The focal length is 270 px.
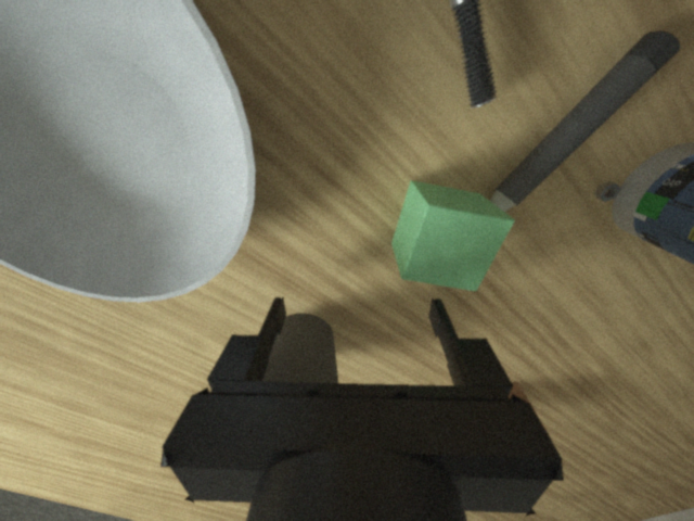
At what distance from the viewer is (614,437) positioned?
0.999 ft

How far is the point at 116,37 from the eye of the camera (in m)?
0.12

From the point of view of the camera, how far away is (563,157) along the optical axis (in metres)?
0.14

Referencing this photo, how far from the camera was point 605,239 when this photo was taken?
0.18 meters

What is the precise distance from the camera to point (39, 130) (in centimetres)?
14.3

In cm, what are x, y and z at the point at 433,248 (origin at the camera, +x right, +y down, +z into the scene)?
(4.3, -0.6, 13.4)

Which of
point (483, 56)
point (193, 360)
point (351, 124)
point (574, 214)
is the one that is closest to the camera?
point (483, 56)

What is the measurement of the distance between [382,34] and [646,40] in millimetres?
115

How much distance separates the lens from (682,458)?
1.071 ft

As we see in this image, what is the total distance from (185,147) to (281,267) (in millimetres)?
91

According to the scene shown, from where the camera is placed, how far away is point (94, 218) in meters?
0.16

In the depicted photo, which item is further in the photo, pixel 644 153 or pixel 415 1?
pixel 644 153

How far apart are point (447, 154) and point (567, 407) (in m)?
0.30

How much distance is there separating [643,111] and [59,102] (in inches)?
11.90

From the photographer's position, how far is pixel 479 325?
8.59 inches

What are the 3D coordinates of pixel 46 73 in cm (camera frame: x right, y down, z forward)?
(-14.7, -9.2, 13.1)

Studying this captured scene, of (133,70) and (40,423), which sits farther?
(40,423)

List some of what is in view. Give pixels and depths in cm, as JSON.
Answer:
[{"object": "block", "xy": [448, 236], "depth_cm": 13.0}, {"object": "bowl", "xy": [119, 148], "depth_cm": 14.8}, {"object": "nut", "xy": [611, 192], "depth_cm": 15.9}, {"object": "marker", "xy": [588, 115], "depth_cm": 12.8}]
